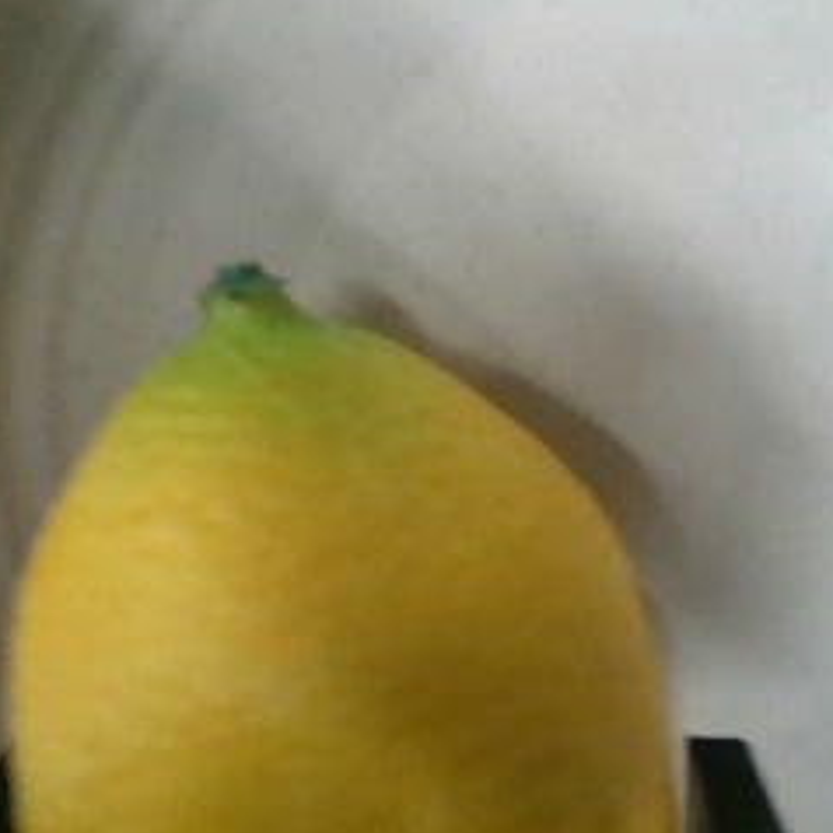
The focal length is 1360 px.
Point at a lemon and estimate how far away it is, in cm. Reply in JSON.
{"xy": [344, 799], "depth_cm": 10.8}
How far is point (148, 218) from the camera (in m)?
0.147
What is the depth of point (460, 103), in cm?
14.2
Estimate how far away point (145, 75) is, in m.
0.139
